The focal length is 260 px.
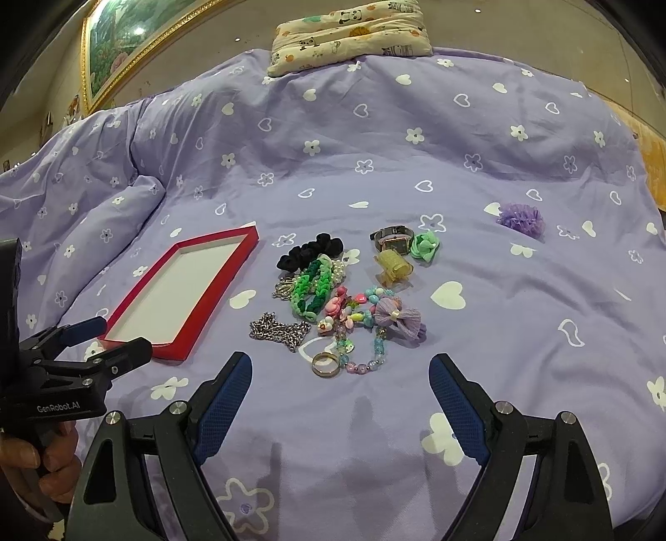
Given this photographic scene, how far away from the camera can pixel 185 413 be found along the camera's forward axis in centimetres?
6.6

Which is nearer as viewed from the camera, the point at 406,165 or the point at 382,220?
the point at 382,220

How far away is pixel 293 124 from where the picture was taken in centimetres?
54.1

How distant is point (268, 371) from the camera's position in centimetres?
21.4

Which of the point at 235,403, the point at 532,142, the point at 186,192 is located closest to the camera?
the point at 235,403

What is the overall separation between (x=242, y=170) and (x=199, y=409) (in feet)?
2.17

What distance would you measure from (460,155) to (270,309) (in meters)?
0.49

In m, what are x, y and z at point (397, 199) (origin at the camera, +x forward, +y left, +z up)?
(0.441, -0.109, 0.157)

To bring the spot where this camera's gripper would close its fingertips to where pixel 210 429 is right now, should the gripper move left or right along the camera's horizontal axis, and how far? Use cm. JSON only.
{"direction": "left", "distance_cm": 4.4}

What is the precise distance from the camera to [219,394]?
8.0 centimetres

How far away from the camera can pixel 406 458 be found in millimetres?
125

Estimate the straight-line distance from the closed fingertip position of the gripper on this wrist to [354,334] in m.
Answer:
0.11

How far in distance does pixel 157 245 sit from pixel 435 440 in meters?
0.71

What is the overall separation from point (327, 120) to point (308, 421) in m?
0.62

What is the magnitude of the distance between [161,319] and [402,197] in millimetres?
460

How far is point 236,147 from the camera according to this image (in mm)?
578

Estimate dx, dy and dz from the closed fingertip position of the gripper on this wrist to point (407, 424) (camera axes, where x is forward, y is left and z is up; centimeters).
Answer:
(1.7, -4.5, -5.6)

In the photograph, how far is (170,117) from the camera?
56.7 centimetres

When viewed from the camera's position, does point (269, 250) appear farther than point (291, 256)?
Yes

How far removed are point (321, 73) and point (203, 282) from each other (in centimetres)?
59.4

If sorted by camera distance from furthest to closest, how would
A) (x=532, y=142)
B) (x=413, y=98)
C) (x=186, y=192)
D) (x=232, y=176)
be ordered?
(x=186, y=192), (x=232, y=176), (x=413, y=98), (x=532, y=142)

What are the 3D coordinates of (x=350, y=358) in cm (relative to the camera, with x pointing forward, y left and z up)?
(21.2, -1.1, -6.2)

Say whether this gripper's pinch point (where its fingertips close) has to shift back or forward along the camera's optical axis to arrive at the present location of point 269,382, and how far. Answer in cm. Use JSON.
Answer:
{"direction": "forward", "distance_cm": 7.4}

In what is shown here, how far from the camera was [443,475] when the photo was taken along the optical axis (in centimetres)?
10.9

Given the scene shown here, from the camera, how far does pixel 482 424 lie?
2.49 inches

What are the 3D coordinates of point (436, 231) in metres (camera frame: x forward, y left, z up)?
(0.341, -0.140, 0.077)
